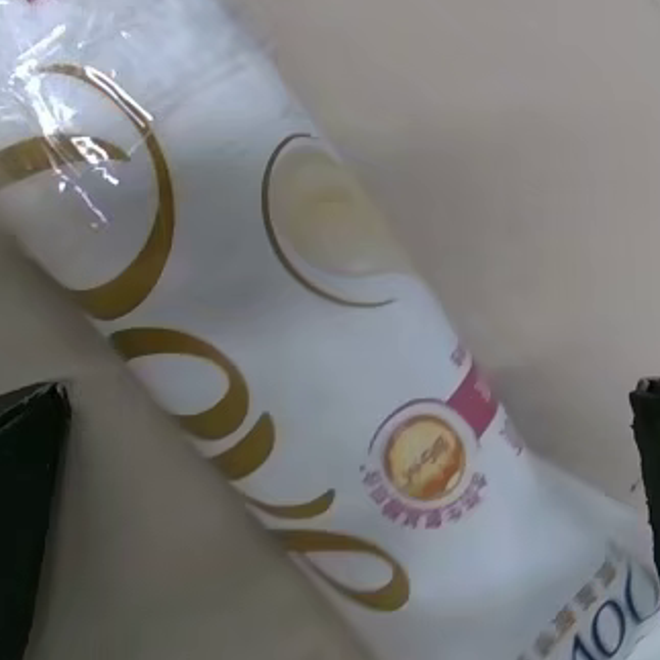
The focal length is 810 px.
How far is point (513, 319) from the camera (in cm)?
14.4
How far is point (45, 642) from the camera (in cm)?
9.2
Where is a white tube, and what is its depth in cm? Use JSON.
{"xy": [238, 334], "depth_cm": 9.9}
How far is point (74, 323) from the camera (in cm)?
10.8
